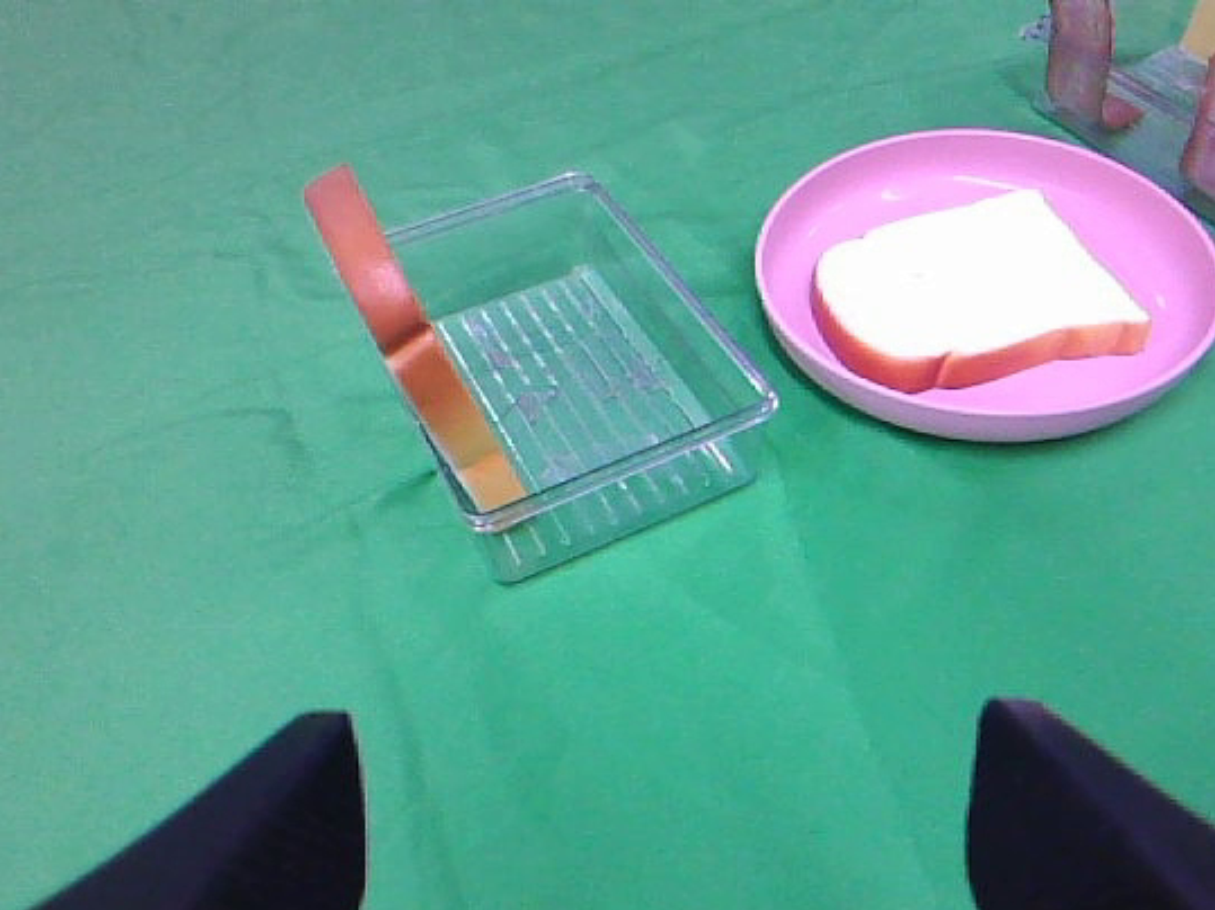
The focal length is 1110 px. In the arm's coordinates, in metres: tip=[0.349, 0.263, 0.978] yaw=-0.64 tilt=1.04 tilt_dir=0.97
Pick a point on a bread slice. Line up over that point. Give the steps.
Bread slice: at (983, 291)
Where the gripper would land: below the picture
Gap right in the picture ≈ 0.138 m
Gap up in the picture ≈ 0.339 m
Picture right, in the arm's axes = (cos(yaw), sin(yaw)) = (cos(-0.64), sin(-0.64)) = (0.802, -0.597)
Picture up, in the arm's axes = (-sin(yaw), cos(yaw)) = (0.597, 0.802)
Move = gap right * picture right + gap up * picture up = 0.138 * (0.802, -0.597) + 0.339 * (0.597, 0.802) = (0.313, 0.189) m
Target = tip + move = (0.349, 0.263) + (0.313, 0.189) = (0.662, 0.452) m
Distance to move = sqrt(0.313^2 + 0.189^2) = 0.366 m
Lined up before moving (within 0.02 m)? 0.366 >= 0.02, so no
